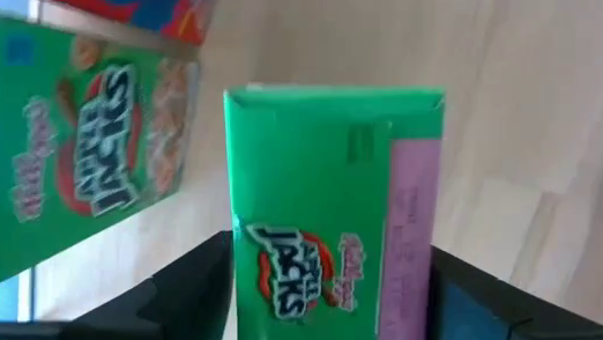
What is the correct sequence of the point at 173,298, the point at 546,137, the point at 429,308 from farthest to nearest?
1. the point at 546,137
2. the point at 429,308
3. the point at 173,298

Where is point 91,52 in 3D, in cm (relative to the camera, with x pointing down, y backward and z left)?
(-3.5, -10.9, 6.2)

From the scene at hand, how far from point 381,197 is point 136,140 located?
0.11 metres

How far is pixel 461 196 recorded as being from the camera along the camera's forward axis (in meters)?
0.23

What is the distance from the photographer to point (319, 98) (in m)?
0.07

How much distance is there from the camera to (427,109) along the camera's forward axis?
0.07m

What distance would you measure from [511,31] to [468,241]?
0.399 feet

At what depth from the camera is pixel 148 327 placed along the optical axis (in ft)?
0.17

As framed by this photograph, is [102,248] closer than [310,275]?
No

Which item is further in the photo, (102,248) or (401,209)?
(102,248)

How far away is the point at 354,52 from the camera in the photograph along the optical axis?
0.603 feet

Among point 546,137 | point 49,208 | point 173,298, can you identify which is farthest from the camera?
point 546,137

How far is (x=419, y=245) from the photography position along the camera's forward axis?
0.08 meters

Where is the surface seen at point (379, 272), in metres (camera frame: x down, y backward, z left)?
(0.021, -0.077, -0.016)

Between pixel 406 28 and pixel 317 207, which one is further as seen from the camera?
pixel 406 28

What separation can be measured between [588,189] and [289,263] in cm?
21.9

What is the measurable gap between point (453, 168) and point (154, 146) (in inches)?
6.65

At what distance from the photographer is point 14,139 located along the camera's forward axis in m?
0.09

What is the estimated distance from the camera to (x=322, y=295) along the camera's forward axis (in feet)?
0.25

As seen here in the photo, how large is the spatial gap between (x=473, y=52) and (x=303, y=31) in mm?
100

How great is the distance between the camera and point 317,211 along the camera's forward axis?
0.07m

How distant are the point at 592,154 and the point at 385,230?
203mm

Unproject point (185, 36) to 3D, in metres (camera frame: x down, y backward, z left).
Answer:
(-0.060, -0.169, 0.053)
